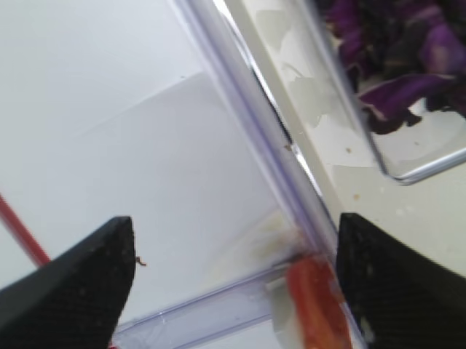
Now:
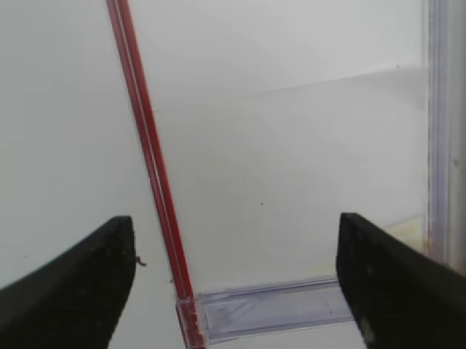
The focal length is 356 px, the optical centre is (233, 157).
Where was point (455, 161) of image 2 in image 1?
[285, 146]
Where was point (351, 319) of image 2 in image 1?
[258, 320]
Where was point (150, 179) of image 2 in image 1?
[19, 242]
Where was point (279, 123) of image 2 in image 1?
[103, 160]
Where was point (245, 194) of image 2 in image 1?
hidden
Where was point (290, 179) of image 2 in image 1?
[137, 207]
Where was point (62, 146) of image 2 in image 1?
out of view
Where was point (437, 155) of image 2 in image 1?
[262, 147]
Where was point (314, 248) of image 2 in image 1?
[191, 263]
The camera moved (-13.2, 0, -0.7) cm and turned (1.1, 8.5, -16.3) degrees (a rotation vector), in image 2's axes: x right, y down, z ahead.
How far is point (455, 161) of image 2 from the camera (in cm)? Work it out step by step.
Match in image 1: (285, 146)
Lens distortion: small
Corrected for the turn = (285, 146) rotated by (-1.1, -8.5, 16.3) degrees = (233, 160)
Disparity in x = 233 − 455 = -222 px
Pixels from centre = 233 − 233 = 0 px
Depth = (focal length × move right − pixels from centre × move ahead) ÷ disparity = (356 × (-13.2) − 0 × (-0.7)) ÷ (-222) = (-4699.2 − 0) ÷ (-222) = -4699.2 ÷ (-222) = 21.2 cm
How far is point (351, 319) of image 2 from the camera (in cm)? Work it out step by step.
Match in image 1: (258, 320)
Lens distortion: small
Corrected for the turn = (258, 320) rotated by (-1.1, -8.5, 16.3) degrees = (157, 323)
Disparity in x = 157 − 351 = -194 px
Pixels from centre = 157 − 233 = -76 px
Depth = (focal length × move right − pixels from centre × move ahead) ÷ disparity = (356 × (-13.2) − (-76) × (-0.7)) ÷ (-194) = (-4699.2 − 53.2) ÷ (-194) = -4752.4 ÷ (-194) = 24.5 cm
